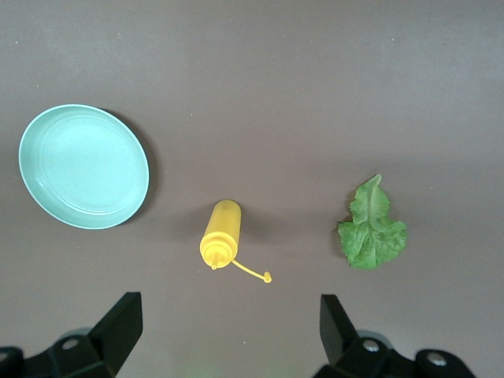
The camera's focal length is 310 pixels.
[INFO] the leaf side-to-side offset from the gripper axis: Right by 21.8 cm.
[INFO] end effector approach offset of the leaf: 35.3 cm.
